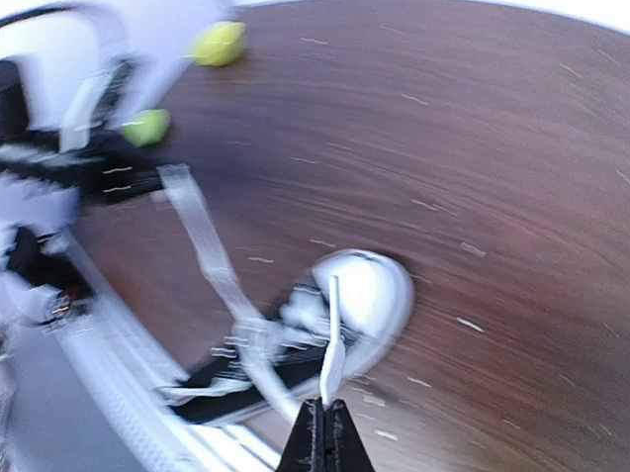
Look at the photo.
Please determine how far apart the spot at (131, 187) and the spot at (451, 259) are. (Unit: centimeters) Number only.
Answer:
30.4
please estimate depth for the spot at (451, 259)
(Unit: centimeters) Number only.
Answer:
28.8
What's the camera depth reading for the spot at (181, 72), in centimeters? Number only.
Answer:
66.5
